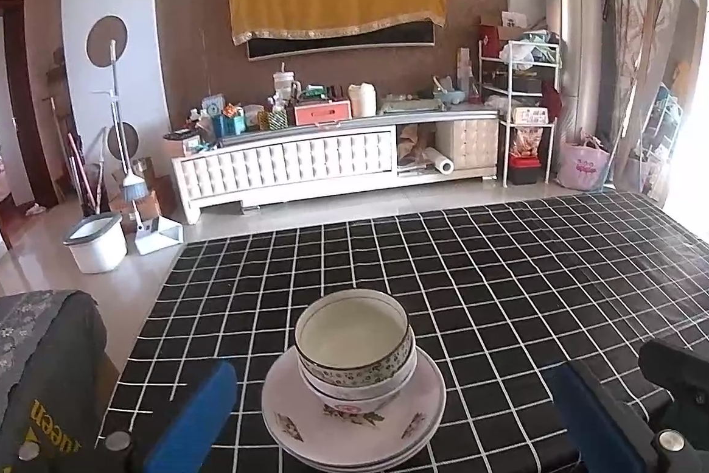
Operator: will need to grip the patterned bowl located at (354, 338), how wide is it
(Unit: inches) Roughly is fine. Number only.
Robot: 4
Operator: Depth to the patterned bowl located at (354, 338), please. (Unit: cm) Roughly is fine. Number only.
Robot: 34
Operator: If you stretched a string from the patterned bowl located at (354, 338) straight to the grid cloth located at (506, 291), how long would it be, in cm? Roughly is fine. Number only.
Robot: 31
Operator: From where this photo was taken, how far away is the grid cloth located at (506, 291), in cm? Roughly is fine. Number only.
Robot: 56
